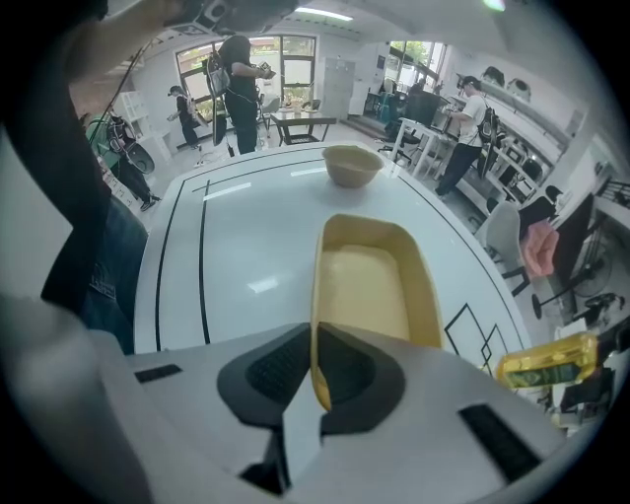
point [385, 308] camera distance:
5 inches
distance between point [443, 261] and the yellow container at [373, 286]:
6 inches
